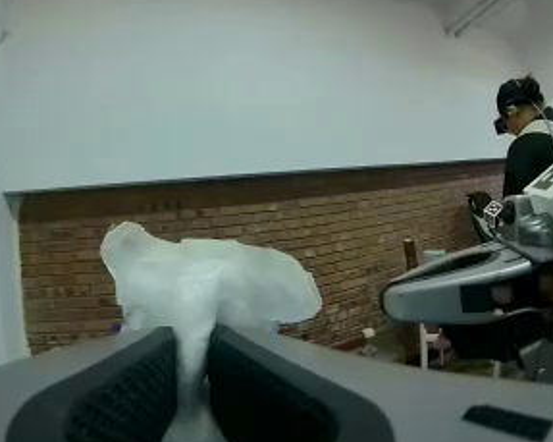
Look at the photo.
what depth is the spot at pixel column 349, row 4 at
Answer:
~2.40 m
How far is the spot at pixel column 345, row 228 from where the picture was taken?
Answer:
~2.15 m
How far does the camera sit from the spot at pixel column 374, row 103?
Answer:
~2.29 m
